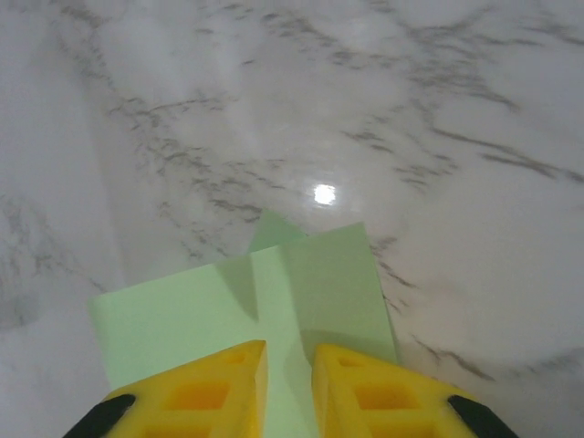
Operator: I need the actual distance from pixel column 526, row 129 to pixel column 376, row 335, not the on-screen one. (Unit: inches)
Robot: 2.1
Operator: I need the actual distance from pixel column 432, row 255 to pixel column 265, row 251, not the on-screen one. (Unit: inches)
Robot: 1.8
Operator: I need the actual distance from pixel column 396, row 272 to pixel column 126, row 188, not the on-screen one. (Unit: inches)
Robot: 4.2
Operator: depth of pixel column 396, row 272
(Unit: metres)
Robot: 0.080
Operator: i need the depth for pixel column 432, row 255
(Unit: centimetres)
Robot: 7.6
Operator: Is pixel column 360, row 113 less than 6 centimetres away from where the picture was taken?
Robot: no
